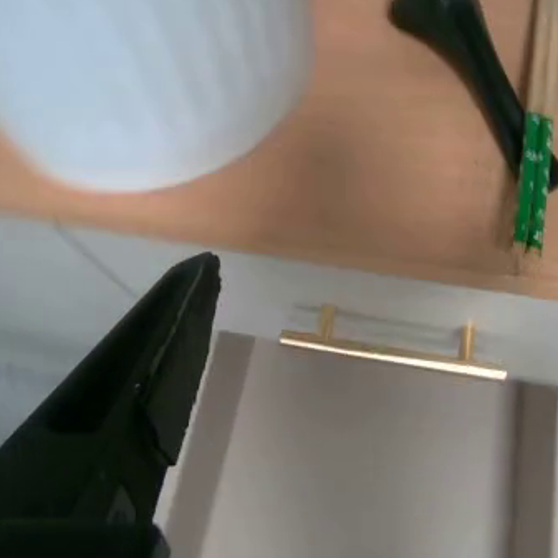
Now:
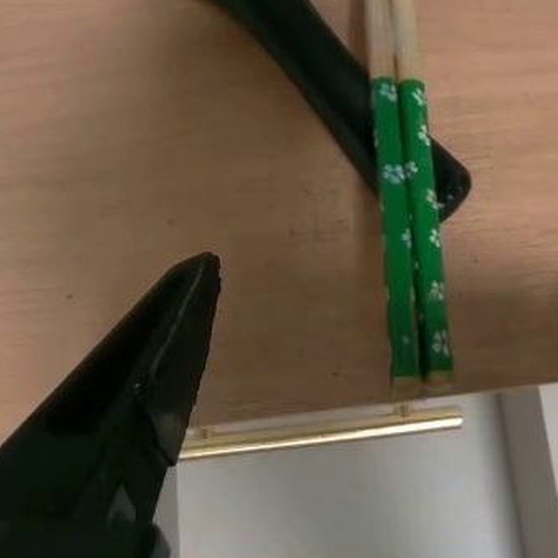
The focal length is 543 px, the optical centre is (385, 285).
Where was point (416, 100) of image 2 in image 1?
[548, 127]
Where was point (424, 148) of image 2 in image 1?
[548, 151]
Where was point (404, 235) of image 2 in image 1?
[531, 183]
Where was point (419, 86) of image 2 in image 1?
[551, 122]
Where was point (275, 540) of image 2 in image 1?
[304, 488]
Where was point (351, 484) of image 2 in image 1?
[378, 460]
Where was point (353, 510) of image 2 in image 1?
[373, 482]
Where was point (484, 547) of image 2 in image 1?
[475, 545]
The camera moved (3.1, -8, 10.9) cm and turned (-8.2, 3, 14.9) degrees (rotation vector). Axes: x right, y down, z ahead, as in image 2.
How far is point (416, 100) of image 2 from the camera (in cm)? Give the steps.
In image 1: (548, 127)
Lens distortion: small
With the camera's turn undone = (548, 127) rotated by (8.2, -3, -14.9) degrees = (468, 6)
Disparity in y = 6 - 100 = -94 px
Pixels from centre = 6 - 285 = -279 px
Depth = (focal length × move down - pixels from centre × move ahead) / disparity = (543 × (-8) - (-279) × 10.9) / (-94) = (-4344 - (-3041.1)) / (-94) = -1302.9 / (-94) = 13.9 cm
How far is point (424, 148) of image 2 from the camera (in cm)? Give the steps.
In image 1: (548, 151)
Lens distortion: small
With the camera's turn undone = (548, 151) rotated by (8.2, -3, -14.9) degrees = (474, 32)
Disparity in y = 32 - 148 = -116 px
Pixels from centre = 32 - 285 = -253 px
Depth = (focal length × move down - pixels from centre × move ahead) / disparity = (543 × (-8) - (-253) × 10.9) / (-116) = (-4344 - (-2757.7)) / (-116) = -1586.3 / (-116) = 13.7 cm
